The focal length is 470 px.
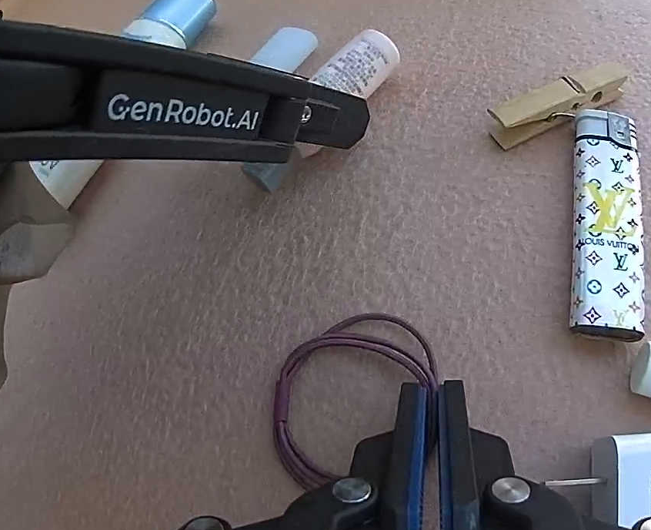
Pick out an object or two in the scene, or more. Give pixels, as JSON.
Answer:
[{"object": "purple hair tie", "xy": [345, 394]}]

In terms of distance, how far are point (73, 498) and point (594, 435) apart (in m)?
0.180

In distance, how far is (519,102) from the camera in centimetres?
14.7

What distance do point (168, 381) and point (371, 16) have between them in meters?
0.180

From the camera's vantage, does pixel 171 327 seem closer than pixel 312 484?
No

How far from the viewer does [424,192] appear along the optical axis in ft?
0.511

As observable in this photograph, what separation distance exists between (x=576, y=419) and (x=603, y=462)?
0.019 m

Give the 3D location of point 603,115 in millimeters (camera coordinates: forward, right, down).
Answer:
(139, 95, -54)

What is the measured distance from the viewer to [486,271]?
0.455 ft

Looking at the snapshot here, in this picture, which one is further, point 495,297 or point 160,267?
point 160,267

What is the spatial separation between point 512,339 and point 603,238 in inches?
1.61

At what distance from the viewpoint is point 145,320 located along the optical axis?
165mm

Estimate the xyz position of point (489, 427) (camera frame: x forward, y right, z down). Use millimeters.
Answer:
(120, 44, 45)

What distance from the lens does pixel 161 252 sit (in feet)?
0.577

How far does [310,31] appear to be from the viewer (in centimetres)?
20.9

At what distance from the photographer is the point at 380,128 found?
0.172 m

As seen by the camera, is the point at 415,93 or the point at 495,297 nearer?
the point at 495,297

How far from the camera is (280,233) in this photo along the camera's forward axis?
16.4 cm
